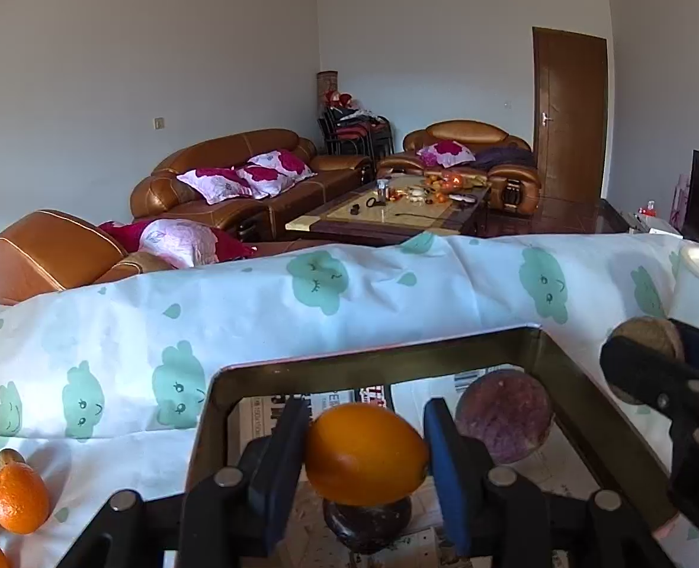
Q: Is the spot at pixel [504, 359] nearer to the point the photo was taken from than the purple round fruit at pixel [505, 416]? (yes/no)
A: No
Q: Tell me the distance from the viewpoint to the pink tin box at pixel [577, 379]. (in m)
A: 0.162 m.
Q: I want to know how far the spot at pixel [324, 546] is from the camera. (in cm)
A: Maybe 13.3 cm.
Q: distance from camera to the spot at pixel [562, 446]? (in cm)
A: The depth is 16.3 cm.
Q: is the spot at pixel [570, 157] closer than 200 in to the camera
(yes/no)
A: Yes
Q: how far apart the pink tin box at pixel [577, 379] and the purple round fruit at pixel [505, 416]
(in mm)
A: They're about 55 mm apart.
